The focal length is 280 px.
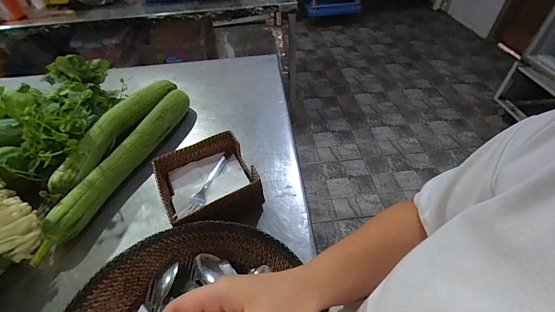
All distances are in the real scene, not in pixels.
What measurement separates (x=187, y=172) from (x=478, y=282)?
45.9 centimetres

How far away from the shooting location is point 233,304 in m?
0.215

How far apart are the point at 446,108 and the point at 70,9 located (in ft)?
8.500

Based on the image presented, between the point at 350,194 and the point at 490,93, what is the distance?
162.9 centimetres

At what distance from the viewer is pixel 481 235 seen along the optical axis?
18.2 cm

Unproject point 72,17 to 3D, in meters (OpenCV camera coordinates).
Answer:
(-1.092, -0.736, 1.475)

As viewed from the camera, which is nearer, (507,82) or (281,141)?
(281,141)

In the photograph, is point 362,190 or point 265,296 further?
point 362,190

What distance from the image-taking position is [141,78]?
0.826 meters

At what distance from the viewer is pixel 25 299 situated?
1.330ft

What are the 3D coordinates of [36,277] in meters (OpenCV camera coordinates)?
(-0.374, 0.188, 0.430)

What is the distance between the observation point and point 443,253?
199mm

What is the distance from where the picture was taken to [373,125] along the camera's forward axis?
2019 millimetres

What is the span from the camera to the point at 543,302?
0.456 feet

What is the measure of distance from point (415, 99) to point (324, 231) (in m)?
1.516

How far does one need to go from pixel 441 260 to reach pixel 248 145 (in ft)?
1.465

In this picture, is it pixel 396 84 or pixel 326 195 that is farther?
pixel 396 84

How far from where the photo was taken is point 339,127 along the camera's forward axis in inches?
78.96

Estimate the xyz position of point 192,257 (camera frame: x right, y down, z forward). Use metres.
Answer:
(-0.126, 0.150, 0.409)

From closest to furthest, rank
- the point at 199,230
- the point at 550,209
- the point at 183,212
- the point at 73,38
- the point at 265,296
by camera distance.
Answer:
the point at 550,209 < the point at 265,296 < the point at 199,230 < the point at 183,212 < the point at 73,38

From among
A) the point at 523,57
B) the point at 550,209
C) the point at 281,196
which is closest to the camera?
the point at 550,209

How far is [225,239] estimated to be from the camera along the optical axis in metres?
0.403

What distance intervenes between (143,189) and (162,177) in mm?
78
